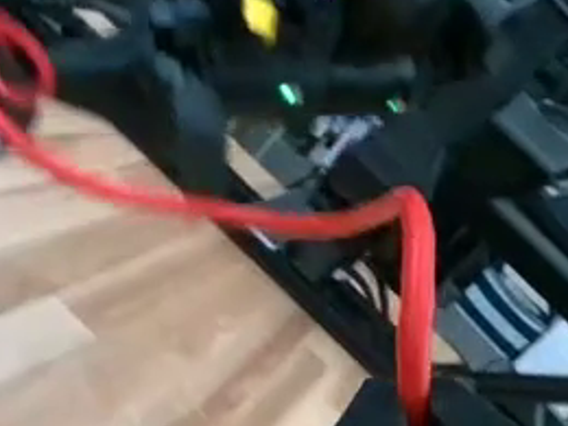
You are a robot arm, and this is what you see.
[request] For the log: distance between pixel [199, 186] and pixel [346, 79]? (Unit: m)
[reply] I'd say 0.095 metres.
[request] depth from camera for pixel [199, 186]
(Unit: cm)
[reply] 33.0 centimetres.
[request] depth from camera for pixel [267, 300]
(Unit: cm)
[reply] About 61.9 centimetres.
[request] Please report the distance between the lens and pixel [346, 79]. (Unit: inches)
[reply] Depth: 14.3 inches.
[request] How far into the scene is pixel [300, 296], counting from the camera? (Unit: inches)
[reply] About 25.5 inches from the camera.
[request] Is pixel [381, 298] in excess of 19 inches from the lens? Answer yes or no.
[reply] Yes.
